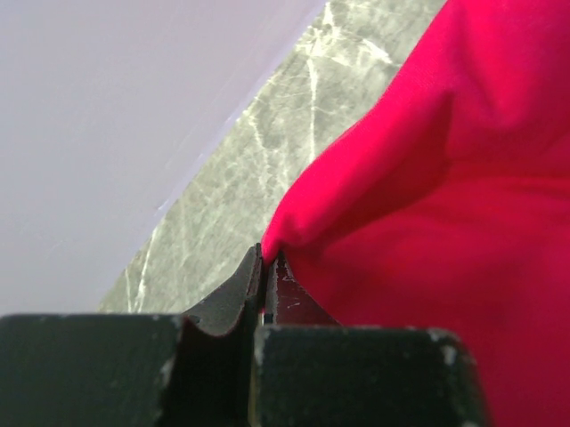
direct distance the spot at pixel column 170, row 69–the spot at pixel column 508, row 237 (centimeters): 25
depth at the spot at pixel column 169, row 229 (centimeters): 35
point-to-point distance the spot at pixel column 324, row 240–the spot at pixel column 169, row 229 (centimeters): 23
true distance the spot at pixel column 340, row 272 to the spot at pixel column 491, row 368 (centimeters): 7
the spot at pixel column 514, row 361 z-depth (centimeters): 14
